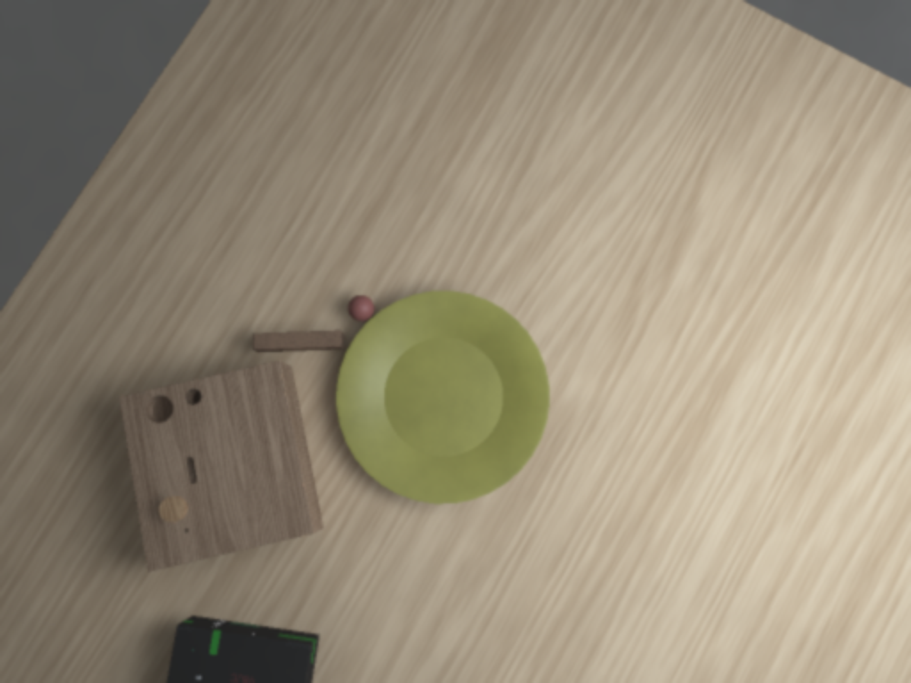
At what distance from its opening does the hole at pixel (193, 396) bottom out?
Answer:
1.9 cm.
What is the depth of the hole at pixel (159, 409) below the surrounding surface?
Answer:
1.5 cm.
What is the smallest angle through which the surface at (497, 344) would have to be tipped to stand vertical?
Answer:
69 deg.
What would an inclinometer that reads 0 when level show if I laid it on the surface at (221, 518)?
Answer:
0 deg.
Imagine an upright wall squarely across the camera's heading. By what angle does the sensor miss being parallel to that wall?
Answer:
82 deg.
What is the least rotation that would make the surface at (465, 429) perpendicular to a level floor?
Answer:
90 deg.
